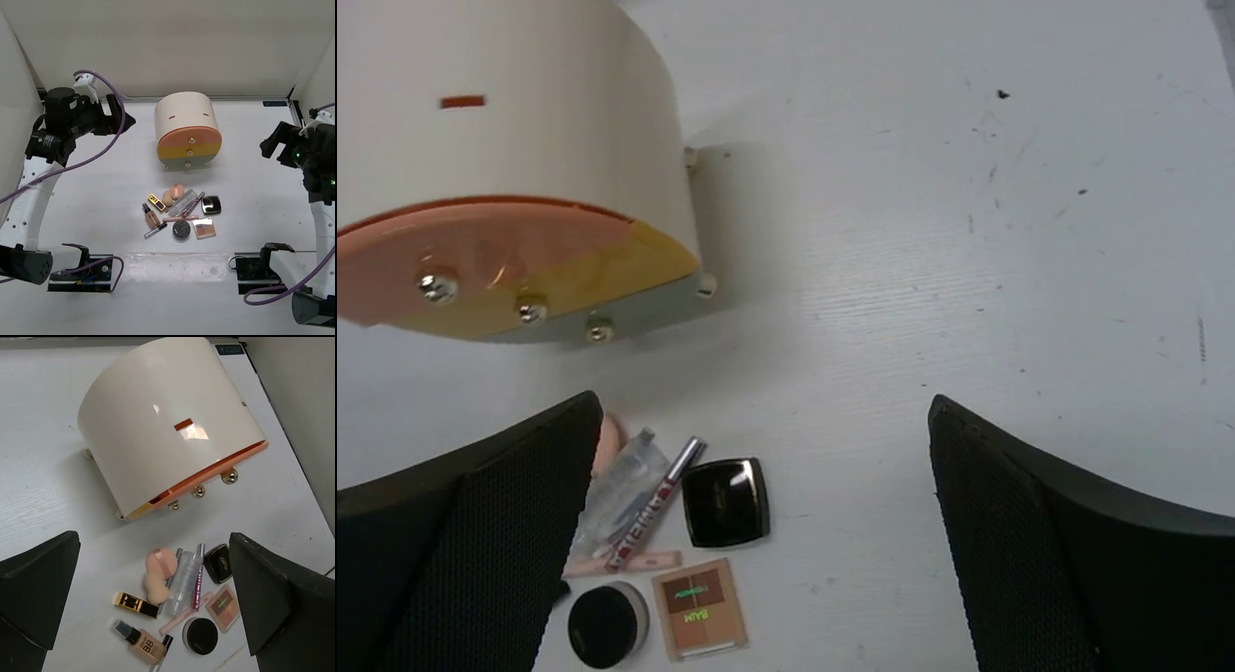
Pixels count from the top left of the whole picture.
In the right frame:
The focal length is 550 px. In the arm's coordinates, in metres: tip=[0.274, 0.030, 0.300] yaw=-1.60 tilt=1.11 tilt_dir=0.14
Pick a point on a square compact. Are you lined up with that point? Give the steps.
Square compact: at (725, 501)
Spot straight below the gripper: (903, 434)
Error right in the image ≈ -0.141 m
Error up in the image ≈ -0.053 m
Image right, in the arm's axes = (cos(yaw), sin(yaw)) = (cos(-1.60), sin(-1.60)) = (-0.029, -1.000)
Image up, in the arm's axes = (-sin(yaw), cos(yaw)) = (1.000, -0.029)
Move = error right * image right + error up * image up = -0.141 * (-0.029, -1.000) + (-0.053) * (1.000, -0.029) = (-0.049, 0.143) m
New position = tip + move = (0.274, 0.030) + (-0.049, 0.143) = (0.225, 0.173) m
Length of the move = sqrt((-0.049)^2 + 0.143^2) = 0.151 m
Lined up (within 0.02 m)? 0.151 >= 0.02, so no
